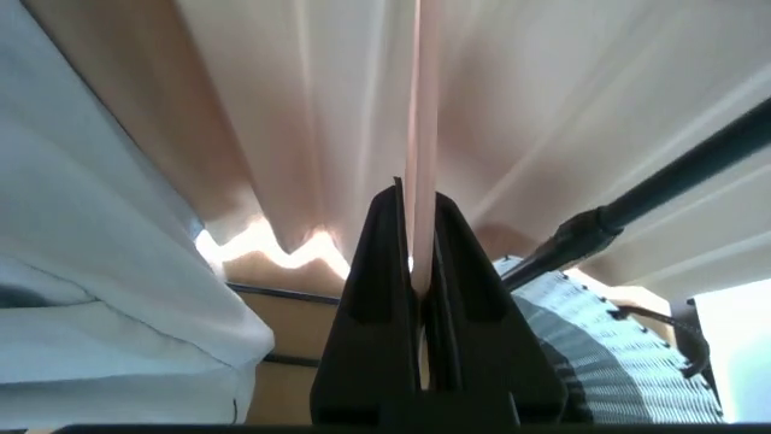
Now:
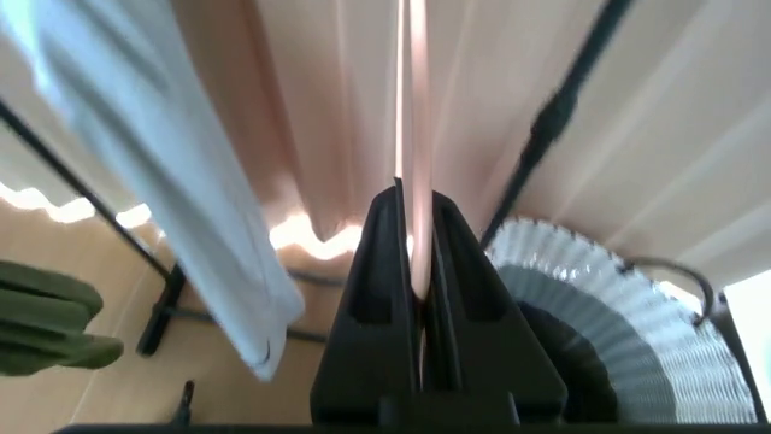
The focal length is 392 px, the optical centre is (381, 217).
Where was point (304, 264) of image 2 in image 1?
[270, 278]
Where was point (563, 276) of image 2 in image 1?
[549, 305]
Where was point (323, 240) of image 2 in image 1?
[288, 251]
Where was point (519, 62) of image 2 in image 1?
[529, 101]
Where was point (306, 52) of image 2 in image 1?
[270, 81]
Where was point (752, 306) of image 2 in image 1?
[721, 320]
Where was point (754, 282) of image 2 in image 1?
[725, 296]
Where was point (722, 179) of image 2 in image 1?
[720, 215]
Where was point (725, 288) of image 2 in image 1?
[695, 297]
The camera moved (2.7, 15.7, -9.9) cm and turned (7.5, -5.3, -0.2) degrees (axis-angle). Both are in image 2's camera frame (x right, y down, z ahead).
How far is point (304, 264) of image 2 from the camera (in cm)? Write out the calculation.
Same point in image 1: (270, 278)
Lens distortion: small
Corrected for the turn = (270, 278) rotated by (-7.5, 5.3, 0.2) degrees = (305, 330)
Parallax in y = 330 − 264 = 66 px
Pixels from centre = 330 − 217 = 113 px
Depth = (focal length × move down − pixels from centre × move ahead) / parallax = (392 × 15.7 − 113 × (-9.9)) / 66 = (6154.4 − (-1118.7)) / 66 = 7273.1 / 66 = 110.2 cm
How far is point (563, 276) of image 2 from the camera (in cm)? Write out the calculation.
Same point in image 1: (549, 305)
Lens distortion: small
Corrected for the turn = (549, 305) rotated by (-7.5, 5.3, 0.2) degrees = (601, 367)
Parallax in y = 367 − 276 = 91 px
Pixels from centre = 367 − 217 = 150 px
Depth = (focal length × move down − pixels from centre × move ahead) / parallax = (392 × 15.7 − 150 × (-9.9)) / 91 = (6154.4 − (-1485)) / 91 = 7639.4 / 91 = 83.9 cm
